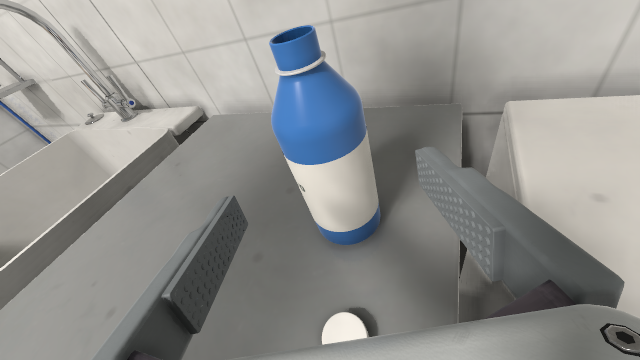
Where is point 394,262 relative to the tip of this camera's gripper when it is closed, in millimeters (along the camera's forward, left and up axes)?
(121, -76, -82)

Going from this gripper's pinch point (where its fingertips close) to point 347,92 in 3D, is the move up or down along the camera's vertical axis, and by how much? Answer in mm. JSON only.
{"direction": "up", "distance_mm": 73}

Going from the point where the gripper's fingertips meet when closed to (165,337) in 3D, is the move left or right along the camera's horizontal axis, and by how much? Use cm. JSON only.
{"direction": "left", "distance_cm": 5.5}

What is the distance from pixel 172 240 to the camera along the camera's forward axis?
38.0 centimetres

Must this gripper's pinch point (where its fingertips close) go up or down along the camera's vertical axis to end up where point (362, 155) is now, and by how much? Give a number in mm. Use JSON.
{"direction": "up", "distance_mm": 27}

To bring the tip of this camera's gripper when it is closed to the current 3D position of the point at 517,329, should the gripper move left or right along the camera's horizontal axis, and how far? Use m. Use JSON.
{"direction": "right", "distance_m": 0.027}

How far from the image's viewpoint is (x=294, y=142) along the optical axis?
0.195 meters

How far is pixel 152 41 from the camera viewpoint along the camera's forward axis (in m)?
0.632

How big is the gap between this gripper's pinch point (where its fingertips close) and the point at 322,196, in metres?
0.089

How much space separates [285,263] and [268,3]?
46.2 cm

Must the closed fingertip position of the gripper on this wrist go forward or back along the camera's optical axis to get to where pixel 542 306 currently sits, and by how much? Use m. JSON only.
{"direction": "back", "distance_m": 0.092}

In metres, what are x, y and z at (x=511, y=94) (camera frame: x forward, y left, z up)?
(0.432, -0.329, 0.147)

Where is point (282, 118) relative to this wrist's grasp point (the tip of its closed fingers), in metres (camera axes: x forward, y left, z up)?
(0.047, 0.032, 0.053)

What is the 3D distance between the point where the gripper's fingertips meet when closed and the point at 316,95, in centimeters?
7.5

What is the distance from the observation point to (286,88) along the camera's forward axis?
0.185m

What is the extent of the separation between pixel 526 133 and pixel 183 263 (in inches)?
16.83

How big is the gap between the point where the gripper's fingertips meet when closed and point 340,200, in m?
0.092

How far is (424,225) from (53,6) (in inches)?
41.07

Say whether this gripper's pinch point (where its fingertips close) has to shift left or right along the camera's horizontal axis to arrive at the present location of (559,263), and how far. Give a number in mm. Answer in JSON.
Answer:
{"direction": "right", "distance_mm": 51}

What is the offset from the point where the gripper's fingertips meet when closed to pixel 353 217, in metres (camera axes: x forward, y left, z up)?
(0.110, -0.031, -0.032)
